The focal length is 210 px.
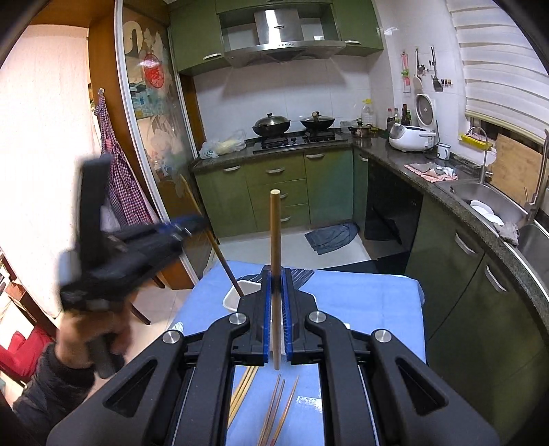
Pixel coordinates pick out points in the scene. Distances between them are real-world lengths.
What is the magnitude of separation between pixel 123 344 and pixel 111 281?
3.79 inches

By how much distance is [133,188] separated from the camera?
1.02 m

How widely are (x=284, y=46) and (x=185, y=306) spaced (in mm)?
1697

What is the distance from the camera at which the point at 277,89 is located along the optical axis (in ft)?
5.58

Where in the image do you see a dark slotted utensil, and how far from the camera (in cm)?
(298, 274), 56.5 cm

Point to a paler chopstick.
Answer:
[275, 240]

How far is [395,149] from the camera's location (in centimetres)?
119.6

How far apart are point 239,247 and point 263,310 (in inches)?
73.54

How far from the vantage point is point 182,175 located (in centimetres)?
144.3

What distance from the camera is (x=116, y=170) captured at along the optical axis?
0.91 m

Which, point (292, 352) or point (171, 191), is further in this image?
point (171, 191)

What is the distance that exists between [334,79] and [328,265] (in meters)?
1.74

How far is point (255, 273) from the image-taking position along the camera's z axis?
601 millimetres

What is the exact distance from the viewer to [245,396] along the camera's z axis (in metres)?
0.30

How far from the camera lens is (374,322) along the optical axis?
0.40 m

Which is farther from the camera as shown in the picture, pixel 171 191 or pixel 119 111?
pixel 171 191

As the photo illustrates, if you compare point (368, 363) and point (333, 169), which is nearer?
point (368, 363)

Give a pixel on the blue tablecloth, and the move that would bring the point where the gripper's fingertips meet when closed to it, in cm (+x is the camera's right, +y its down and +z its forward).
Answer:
[360, 298], offset (20.9, 13.9, 32.9)

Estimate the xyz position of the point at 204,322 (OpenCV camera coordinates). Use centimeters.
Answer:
(-17.1, 24.1, 47.4)

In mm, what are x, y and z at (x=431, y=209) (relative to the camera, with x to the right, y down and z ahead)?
(655, -70, 694)
